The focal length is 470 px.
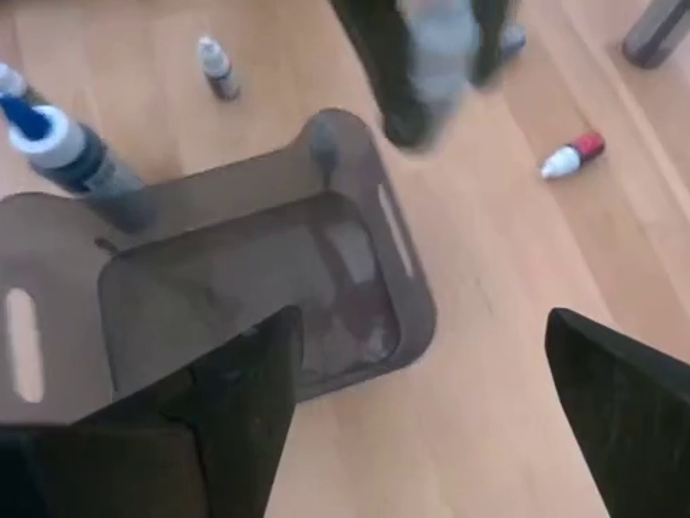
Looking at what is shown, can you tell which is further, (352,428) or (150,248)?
(150,248)

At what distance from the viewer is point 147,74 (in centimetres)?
36.1

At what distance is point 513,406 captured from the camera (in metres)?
0.273

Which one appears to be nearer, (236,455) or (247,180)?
(236,455)

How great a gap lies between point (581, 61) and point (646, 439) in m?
0.354

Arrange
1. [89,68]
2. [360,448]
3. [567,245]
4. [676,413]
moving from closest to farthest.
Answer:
[676,413] < [360,448] < [567,245] < [89,68]

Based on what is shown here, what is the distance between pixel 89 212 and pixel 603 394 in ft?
0.897

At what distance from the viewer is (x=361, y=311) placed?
0.296m

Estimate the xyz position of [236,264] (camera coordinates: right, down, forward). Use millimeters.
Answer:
(-70, 3, 311)

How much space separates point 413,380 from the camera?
0.282 metres

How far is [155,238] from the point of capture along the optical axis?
317mm

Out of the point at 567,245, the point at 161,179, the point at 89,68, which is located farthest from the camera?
the point at 89,68

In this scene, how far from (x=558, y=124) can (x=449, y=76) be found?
0.273m

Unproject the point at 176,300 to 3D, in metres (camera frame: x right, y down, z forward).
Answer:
(-0.107, 0.026, 0.307)

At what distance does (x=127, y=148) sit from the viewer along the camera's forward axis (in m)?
0.343

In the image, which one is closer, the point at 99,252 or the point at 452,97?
the point at 452,97

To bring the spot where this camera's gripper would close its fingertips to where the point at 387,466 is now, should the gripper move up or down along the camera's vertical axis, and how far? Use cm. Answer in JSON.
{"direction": "down", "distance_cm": 10.2}

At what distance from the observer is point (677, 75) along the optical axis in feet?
1.093

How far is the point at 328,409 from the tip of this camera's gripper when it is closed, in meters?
0.190

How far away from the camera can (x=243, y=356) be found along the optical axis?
3.18 inches

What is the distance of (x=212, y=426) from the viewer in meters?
0.065

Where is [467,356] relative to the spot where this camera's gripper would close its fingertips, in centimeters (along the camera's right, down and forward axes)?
(5.6, 4.2, 17.6)

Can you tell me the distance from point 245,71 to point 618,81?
11.18 inches

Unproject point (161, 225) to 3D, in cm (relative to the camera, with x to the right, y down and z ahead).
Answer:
(-11.5, -2.1, 30.6)

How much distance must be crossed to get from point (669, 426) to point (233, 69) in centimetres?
36.2

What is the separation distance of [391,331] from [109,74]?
0.932ft

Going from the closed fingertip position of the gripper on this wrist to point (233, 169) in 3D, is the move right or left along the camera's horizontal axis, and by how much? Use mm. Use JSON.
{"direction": "left", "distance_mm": 83}
